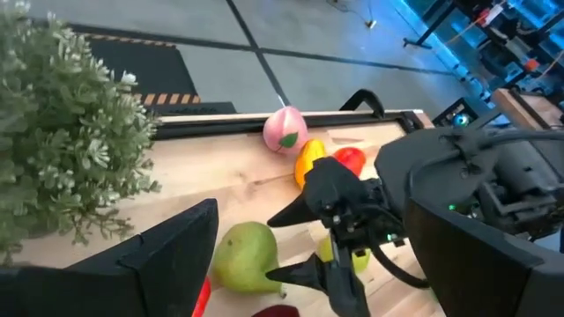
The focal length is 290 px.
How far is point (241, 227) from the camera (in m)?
0.34
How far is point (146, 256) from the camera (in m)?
0.06
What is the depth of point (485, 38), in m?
4.12
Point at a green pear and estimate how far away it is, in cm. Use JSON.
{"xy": [245, 258], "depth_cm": 32.4}
